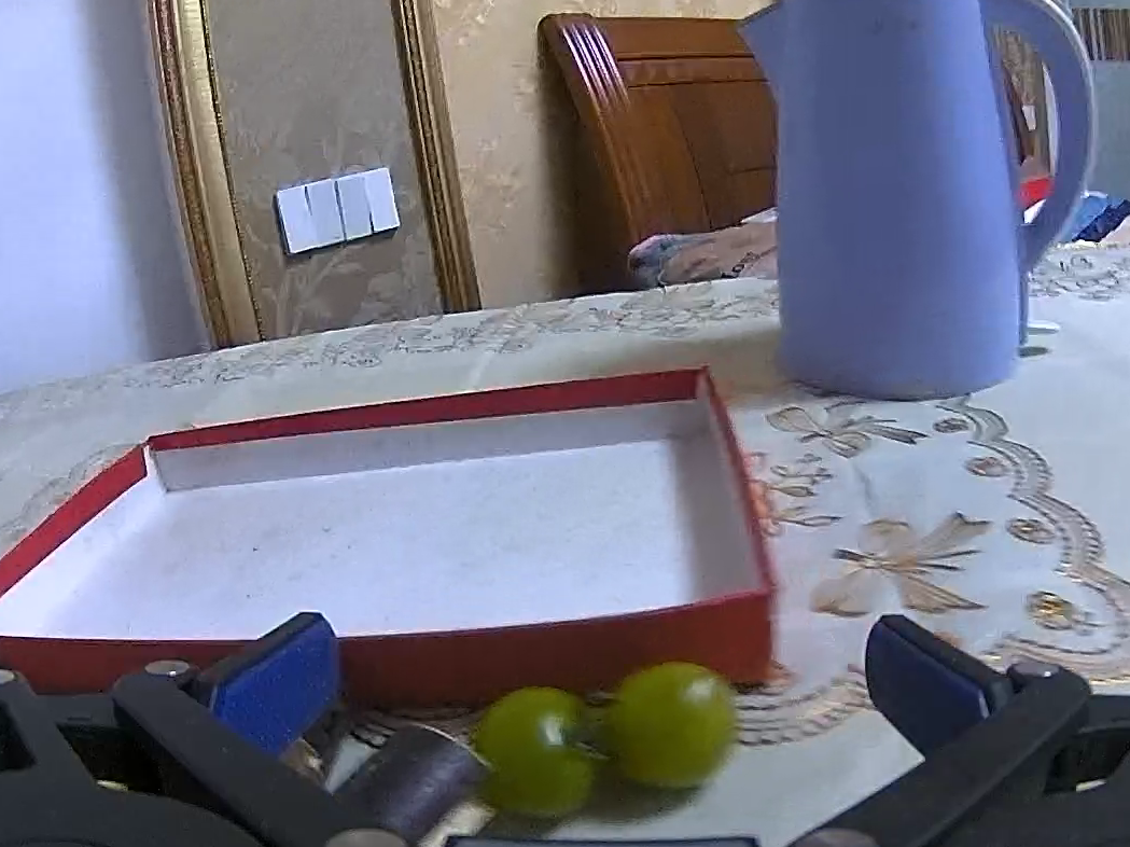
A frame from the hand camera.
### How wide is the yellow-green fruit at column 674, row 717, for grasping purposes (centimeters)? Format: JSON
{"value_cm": 3.2}

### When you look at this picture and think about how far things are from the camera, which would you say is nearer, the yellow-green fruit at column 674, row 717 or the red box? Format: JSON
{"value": "yellow-green fruit"}

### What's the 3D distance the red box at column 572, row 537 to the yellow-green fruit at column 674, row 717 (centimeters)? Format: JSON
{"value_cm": 14.2}

